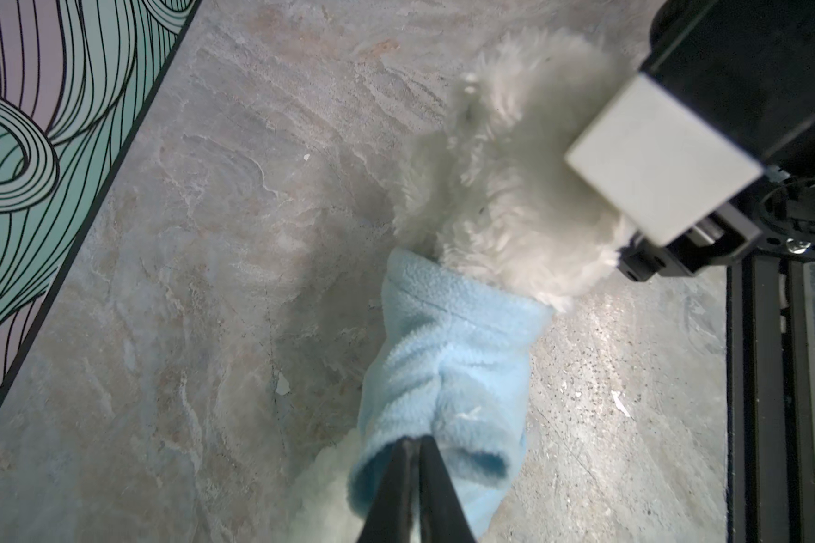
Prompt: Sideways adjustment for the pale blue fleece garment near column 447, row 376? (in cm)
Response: Right 1.5 cm.

